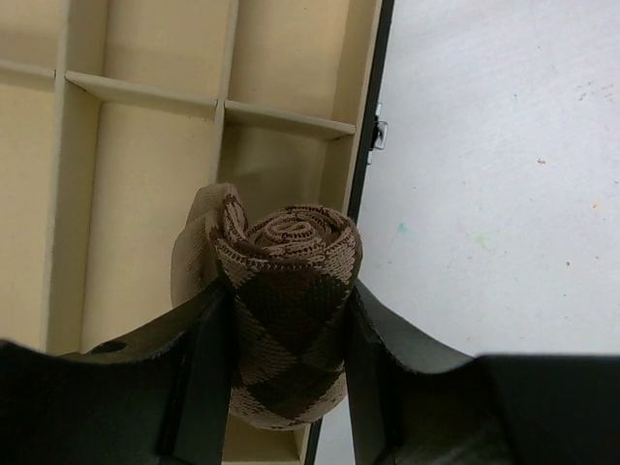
Input: what depth is the spot at pixel x=137, y=448 at
Output: 0.065 metres.
Input: what depth is the spot at pixel x=596, y=139 at
Output: 0.249 metres.
Input: what depth is the spot at pixel x=565, y=179 at
Output: 0.249 metres.
Input: what depth is the spot at pixel x=422, y=134 at
Output: 0.222 metres.
Input: what depth is the spot at pixel x=190, y=274 at
Output: 0.141 metres.
Input: what depth is the spot at pixel x=294, y=422 at
Output: 0.131 metres.
